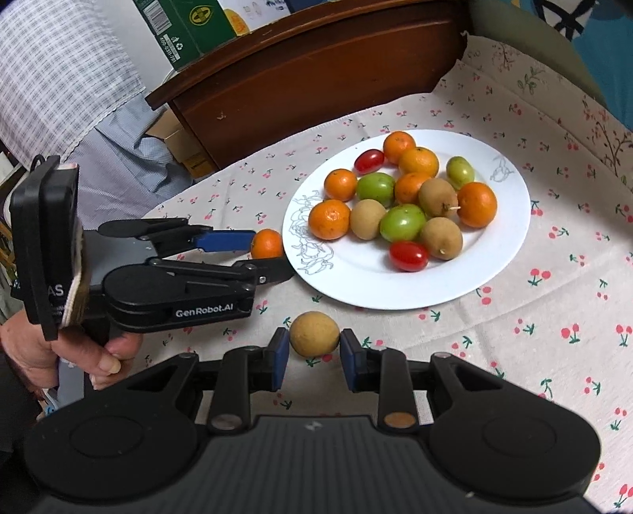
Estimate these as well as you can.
closer one (pixel <300, 327>, pixel <205, 112>): pixel <300, 327>
Distance (pixel <96, 236>, pixel <407, 73>): 40.1cm
pixel <490, 145> distance to camera: 23.7cm
